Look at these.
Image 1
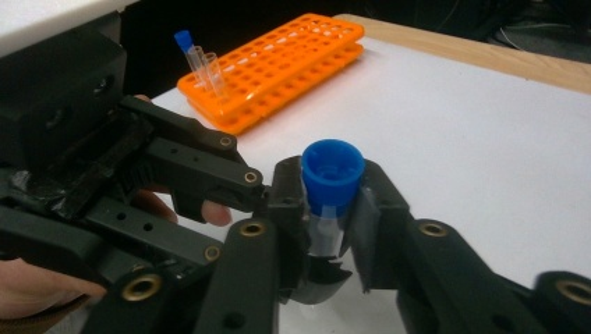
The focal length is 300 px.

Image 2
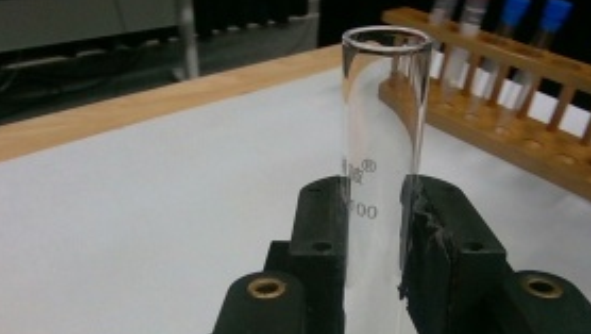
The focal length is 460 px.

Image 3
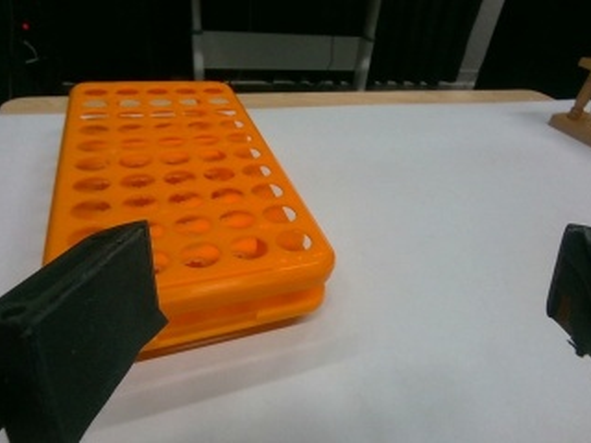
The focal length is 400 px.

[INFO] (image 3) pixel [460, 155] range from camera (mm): 406
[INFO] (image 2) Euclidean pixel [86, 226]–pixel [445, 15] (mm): 328
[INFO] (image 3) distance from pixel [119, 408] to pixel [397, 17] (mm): 2472
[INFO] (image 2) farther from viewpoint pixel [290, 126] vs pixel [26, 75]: pixel [26, 75]
